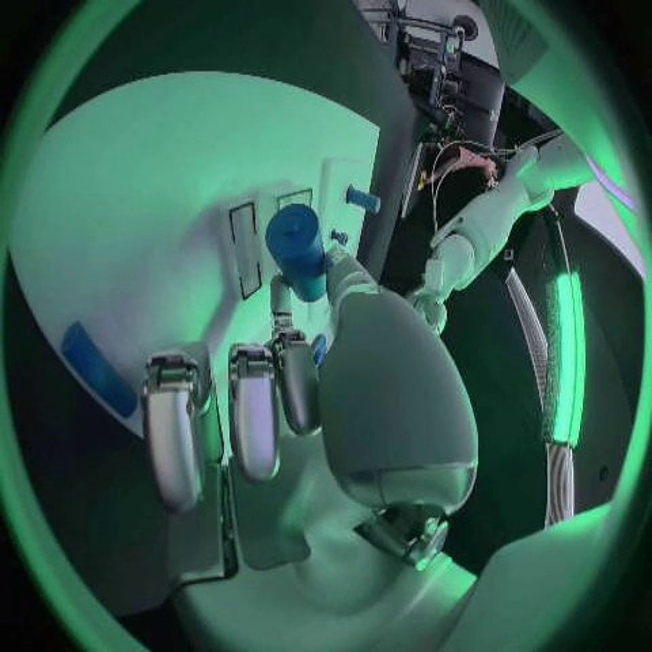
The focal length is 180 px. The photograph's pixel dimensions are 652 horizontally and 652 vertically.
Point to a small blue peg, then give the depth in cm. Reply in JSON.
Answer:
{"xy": [361, 200], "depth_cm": 20.3}

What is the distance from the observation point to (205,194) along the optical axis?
82 millimetres

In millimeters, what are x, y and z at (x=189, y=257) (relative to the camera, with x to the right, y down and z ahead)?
(-79, -32, 89)

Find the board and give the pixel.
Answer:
[151,204]

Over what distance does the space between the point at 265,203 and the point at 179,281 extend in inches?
2.63

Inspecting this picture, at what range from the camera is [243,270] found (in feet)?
0.39

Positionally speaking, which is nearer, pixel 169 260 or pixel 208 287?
pixel 169 260

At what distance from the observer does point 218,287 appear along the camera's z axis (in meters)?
0.12

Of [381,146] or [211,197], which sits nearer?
[211,197]

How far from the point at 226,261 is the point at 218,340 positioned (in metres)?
0.05

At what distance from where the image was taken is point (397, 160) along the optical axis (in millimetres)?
369

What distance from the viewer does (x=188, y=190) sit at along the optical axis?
7.2 cm

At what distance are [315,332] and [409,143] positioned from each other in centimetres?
52.5

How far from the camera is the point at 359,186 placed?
0.24 meters

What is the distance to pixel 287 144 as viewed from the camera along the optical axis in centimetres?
11.3

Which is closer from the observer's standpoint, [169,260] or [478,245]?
[169,260]

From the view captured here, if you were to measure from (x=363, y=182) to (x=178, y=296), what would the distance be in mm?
274

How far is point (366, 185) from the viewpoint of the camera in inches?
10.36

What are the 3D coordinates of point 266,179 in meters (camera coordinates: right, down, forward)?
(-0.040, -0.084, 0.114)
